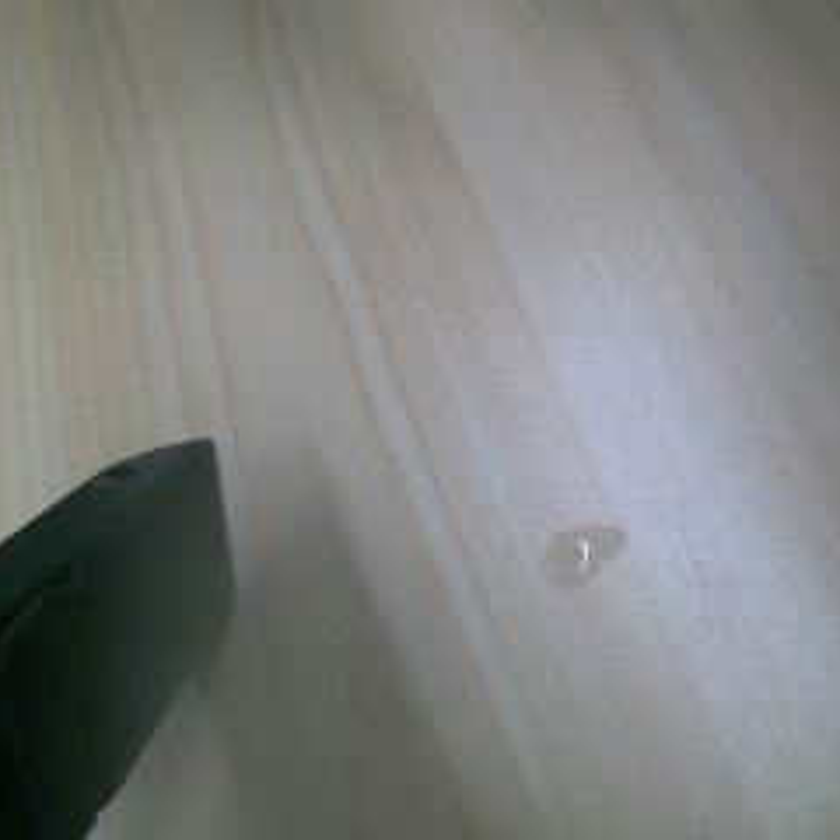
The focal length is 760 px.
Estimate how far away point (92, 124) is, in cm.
13.5
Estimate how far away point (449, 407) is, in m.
0.11
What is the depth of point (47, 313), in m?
0.12
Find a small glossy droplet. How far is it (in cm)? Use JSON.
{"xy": [586, 547], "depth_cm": 10.0}
